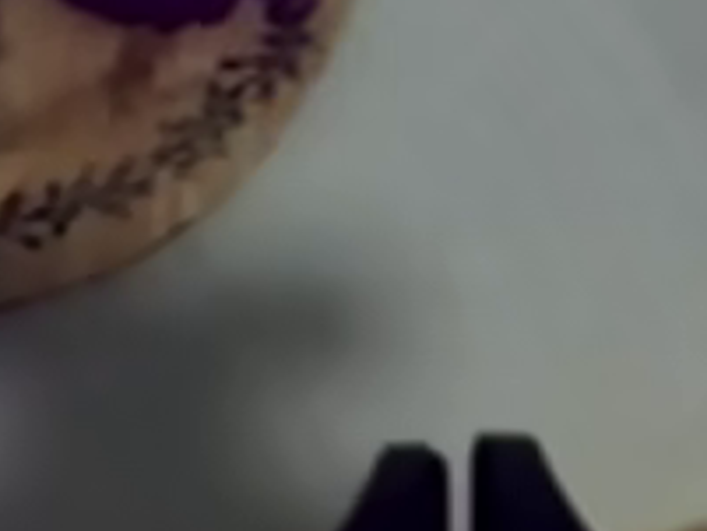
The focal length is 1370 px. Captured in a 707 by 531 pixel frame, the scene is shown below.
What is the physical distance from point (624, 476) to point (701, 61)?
156 mm

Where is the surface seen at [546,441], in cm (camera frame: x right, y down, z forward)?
(6.4, 5.9, 45.3)

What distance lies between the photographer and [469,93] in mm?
467

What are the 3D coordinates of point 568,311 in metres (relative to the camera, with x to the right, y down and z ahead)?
(0.073, 0.016, 0.463)

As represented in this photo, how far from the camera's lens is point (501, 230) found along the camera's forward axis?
1.514ft

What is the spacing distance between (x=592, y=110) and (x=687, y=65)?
0.044 m

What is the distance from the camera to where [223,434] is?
0.429m

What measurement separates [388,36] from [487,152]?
52mm

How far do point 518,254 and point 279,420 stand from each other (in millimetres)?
99

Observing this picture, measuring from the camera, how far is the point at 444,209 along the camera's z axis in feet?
1.505

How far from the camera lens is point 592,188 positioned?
0.472 meters

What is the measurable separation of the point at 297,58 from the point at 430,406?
0.121 m

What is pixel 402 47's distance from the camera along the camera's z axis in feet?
1.521

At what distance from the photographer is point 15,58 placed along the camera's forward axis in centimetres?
43.1

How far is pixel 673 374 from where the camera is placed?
18.41 inches

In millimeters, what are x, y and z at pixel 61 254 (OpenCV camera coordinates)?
(-90, -2, 415)

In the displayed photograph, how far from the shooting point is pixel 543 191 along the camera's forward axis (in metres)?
0.467
